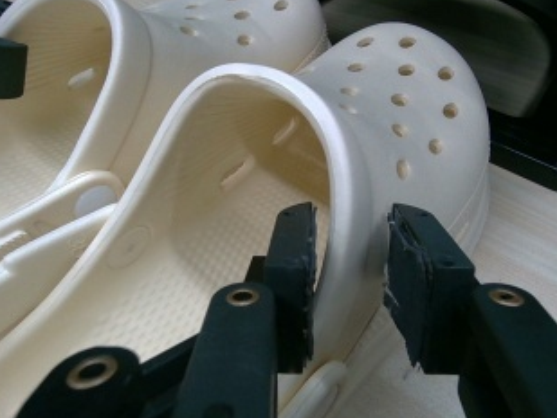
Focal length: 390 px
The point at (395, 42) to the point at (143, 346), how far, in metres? 0.156 m
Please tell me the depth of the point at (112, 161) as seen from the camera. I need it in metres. 0.141 m
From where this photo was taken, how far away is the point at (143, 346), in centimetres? 13.6 cm
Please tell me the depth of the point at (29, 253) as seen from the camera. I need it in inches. 4.0 in
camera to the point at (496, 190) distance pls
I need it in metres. 0.200 m
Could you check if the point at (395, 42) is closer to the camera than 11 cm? no
